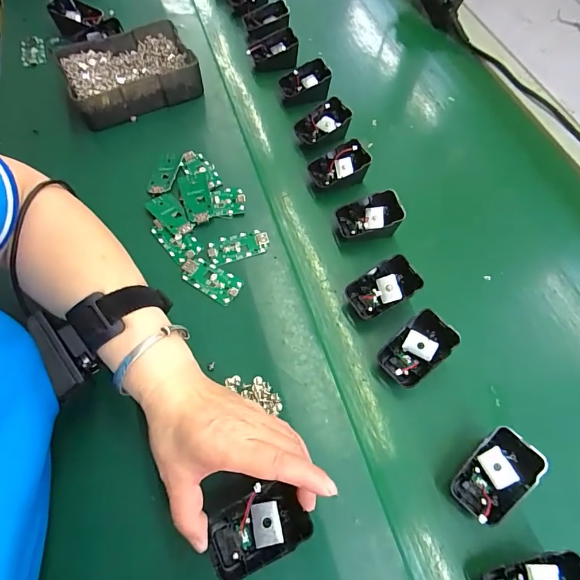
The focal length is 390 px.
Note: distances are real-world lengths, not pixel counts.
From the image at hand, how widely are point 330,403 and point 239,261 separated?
17.4 centimetres

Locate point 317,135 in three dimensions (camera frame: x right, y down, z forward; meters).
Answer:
(0.034, -0.196, 0.501)

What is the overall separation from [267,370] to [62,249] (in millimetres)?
192

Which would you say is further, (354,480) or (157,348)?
(354,480)

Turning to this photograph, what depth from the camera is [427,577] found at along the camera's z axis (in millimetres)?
289

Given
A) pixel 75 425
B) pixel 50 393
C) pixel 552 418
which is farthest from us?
pixel 552 418

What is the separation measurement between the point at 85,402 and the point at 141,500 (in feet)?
0.293

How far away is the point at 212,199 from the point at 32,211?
0.188 metres

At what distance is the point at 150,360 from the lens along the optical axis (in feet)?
0.920

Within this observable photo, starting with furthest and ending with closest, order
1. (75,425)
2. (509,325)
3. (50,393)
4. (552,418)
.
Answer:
(509,325) > (552,418) > (75,425) > (50,393)

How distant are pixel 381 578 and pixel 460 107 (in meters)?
0.584

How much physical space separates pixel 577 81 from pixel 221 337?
67.9 centimetres

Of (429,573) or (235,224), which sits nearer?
(429,573)

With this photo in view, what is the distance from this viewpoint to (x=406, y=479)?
0.325 metres

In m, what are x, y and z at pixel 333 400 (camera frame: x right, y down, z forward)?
(0.039, 0.098, 0.346)

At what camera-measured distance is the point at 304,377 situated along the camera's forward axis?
0.356 metres

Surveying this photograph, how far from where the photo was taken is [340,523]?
30.3 cm

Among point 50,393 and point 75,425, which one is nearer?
point 50,393

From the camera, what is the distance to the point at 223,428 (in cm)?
25.6

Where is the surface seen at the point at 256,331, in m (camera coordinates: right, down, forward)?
(-0.032, 0.040, 0.378)

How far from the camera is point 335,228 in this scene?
17.67 inches

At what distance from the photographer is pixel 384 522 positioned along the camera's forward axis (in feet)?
0.993

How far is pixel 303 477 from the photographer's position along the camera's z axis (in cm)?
24.2
